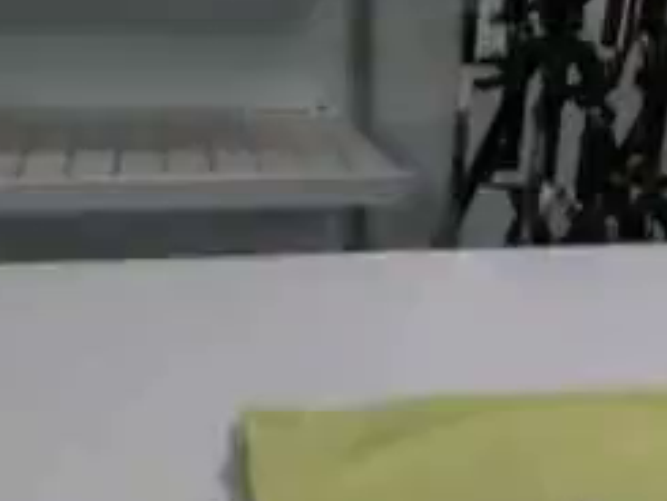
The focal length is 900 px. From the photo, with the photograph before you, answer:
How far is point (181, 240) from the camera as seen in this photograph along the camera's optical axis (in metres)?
1.43

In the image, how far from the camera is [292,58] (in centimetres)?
141.1

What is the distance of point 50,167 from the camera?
3.563 ft

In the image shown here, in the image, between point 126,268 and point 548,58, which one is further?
point 548,58

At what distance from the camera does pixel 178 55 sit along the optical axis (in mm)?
1377

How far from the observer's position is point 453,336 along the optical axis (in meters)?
0.53

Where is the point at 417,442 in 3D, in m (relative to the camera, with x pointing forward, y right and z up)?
(0.410, 0.039, -0.089)

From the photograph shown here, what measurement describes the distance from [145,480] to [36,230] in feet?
3.53

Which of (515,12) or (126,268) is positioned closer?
(126,268)

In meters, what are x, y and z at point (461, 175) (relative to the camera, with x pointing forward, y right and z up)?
(1.018, 0.144, 0.082)

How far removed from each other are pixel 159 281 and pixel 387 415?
22.1 centimetres

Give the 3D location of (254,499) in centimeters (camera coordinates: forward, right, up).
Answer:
(36.1, -3.2, -10.2)

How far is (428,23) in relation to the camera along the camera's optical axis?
3.552 feet

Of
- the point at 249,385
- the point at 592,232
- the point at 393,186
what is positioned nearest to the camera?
the point at 249,385

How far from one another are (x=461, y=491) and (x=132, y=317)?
245mm

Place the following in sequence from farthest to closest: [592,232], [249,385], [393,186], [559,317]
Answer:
1. [592,232]
2. [393,186]
3. [559,317]
4. [249,385]

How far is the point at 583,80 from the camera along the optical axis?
119.8 centimetres

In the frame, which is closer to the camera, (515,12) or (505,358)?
(505,358)

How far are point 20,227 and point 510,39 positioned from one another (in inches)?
31.02

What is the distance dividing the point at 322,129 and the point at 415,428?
92.5cm

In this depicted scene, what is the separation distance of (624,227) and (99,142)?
75.1 centimetres

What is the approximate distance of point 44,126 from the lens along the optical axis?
125.3cm

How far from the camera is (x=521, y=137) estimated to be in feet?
4.45
